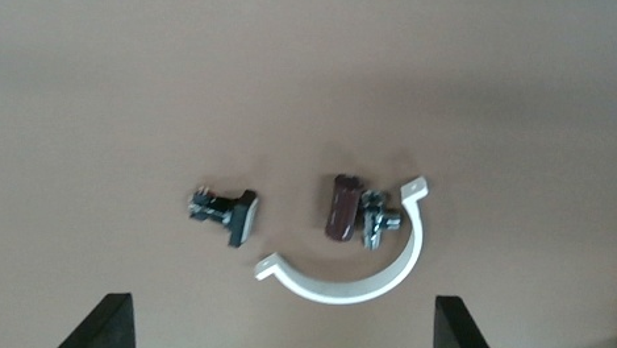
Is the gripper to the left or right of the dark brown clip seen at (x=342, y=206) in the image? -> Left
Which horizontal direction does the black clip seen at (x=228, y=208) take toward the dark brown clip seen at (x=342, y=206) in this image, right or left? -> Right
